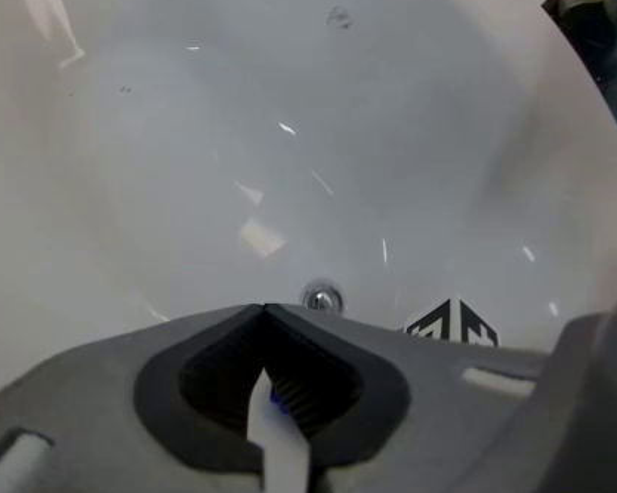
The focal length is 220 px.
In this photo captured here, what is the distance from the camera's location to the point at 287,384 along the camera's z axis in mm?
96

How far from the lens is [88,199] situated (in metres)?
0.237

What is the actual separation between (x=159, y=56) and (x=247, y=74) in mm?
208

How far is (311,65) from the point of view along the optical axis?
28.6 centimetres

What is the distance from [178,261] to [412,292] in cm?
37.9

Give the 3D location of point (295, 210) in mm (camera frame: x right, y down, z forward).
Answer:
(-21, -58, 365)

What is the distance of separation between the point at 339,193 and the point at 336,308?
7.51 inches

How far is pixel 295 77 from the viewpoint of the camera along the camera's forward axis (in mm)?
303

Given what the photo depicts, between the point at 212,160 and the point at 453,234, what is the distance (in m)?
0.411

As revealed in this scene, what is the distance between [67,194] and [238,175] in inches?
11.32

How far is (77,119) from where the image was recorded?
221mm

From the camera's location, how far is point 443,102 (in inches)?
10.19

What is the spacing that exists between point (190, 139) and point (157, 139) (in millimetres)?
58

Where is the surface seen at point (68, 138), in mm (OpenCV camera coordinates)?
(-404, -167, 215)

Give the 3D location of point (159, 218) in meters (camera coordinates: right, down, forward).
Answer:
(-0.224, -0.036, 0.288)

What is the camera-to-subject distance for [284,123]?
0.341 metres

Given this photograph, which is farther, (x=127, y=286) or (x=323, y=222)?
(x=323, y=222)

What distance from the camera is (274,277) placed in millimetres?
348

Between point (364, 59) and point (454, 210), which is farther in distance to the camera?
point (454, 210)

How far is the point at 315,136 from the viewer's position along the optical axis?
34.3cm

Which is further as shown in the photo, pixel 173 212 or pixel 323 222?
pixel 323 222
